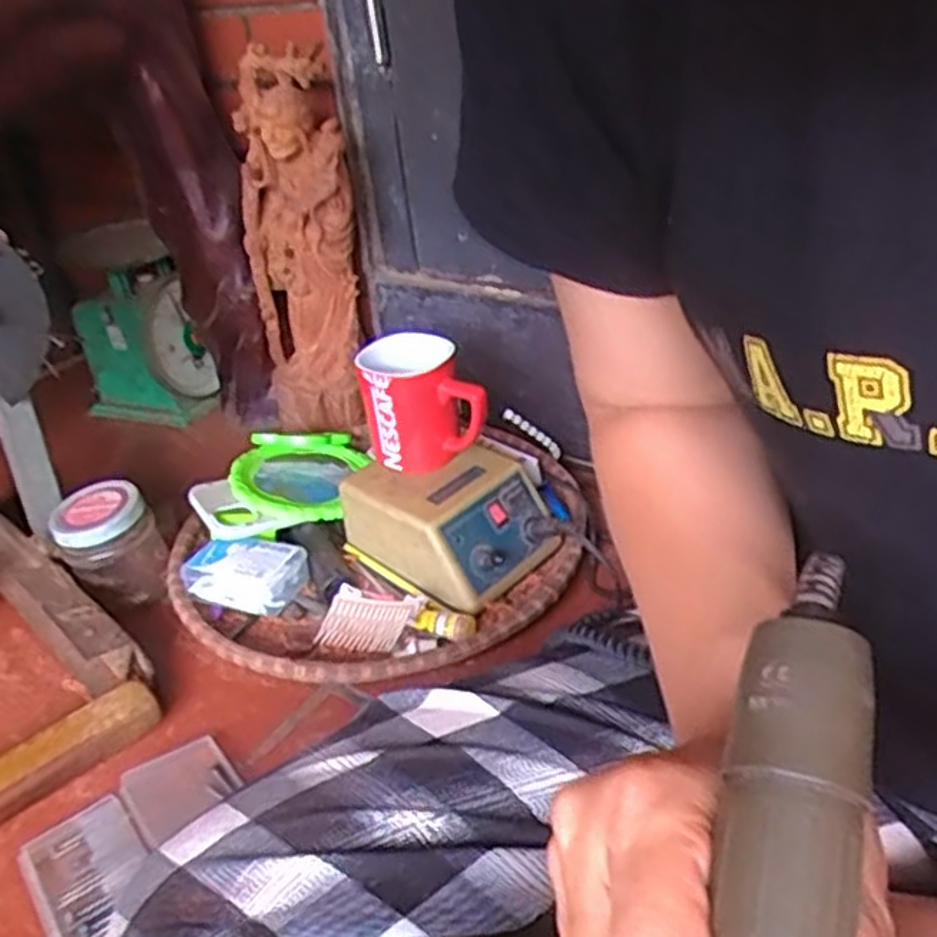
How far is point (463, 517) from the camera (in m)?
0.69
